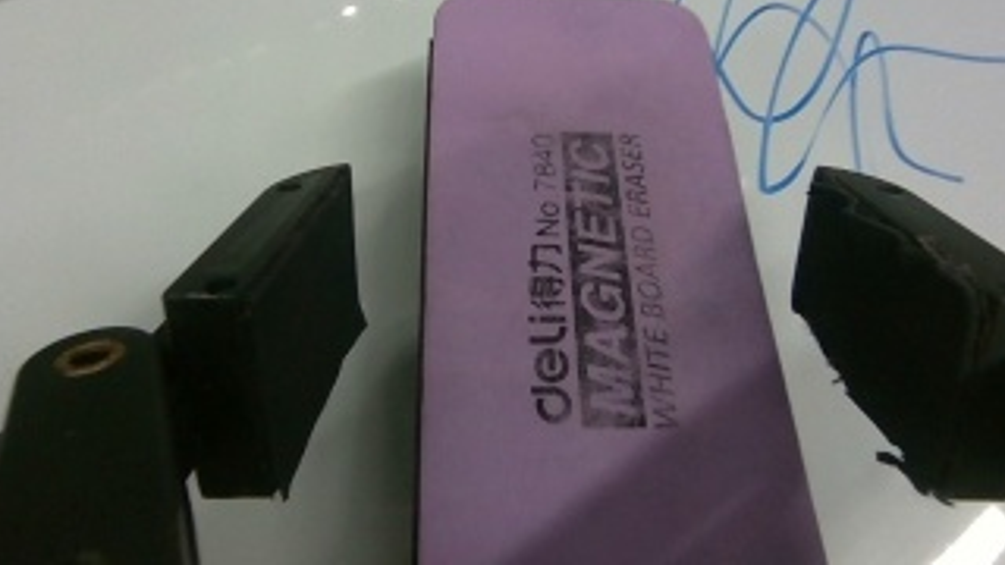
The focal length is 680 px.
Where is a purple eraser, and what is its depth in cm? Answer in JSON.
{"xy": [610, 447], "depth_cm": 7.7}
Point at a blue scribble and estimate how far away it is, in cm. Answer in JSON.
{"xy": [821, 17], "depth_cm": 17.2}
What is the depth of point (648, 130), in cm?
11.8
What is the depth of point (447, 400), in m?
0.078
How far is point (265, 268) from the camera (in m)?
0.070
